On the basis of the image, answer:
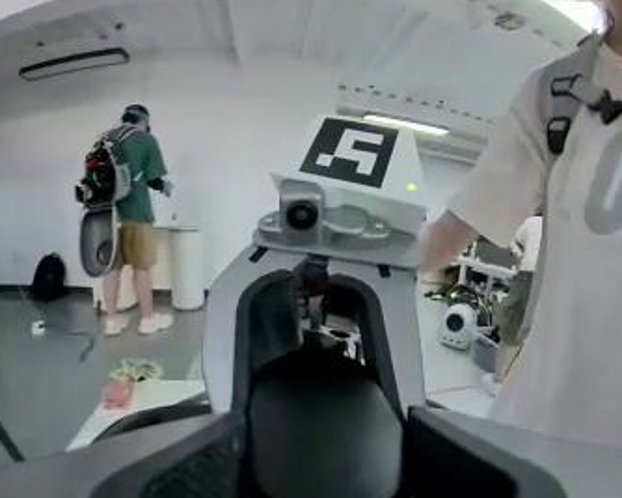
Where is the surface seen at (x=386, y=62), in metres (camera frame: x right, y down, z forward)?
(0.797, -2.054, 2.761)

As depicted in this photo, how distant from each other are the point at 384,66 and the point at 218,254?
273.1cm

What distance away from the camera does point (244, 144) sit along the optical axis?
2.740 m

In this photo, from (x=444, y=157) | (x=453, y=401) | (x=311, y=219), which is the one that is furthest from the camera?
(x=444, y=157)

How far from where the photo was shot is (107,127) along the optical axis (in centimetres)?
248.5

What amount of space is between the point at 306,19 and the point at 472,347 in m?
3.226

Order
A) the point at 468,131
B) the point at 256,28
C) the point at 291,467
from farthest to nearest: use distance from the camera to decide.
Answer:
the point at 468,131 > the point at 256,28 > the point at 291,467

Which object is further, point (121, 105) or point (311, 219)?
point (121, 105)

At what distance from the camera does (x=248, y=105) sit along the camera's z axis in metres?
2.705

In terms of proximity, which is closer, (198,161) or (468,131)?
(198,161)

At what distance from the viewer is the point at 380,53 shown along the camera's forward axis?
2.587 m

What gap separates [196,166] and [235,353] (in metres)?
2.925

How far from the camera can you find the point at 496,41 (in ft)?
6.702

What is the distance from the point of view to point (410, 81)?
3.105m

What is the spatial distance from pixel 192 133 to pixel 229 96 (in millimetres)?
528

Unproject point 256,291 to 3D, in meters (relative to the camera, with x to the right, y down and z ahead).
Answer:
(-0.028, 0.022, 0.142)

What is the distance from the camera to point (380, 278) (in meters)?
0.147

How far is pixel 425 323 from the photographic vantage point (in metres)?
3.023

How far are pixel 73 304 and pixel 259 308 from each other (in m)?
3.301

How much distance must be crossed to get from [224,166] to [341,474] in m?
2.937

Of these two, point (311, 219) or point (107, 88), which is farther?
point (107, 88)

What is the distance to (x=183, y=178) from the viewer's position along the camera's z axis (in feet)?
8.776

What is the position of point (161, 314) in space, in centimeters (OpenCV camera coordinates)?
(-135.5, 56.5, 233.0)
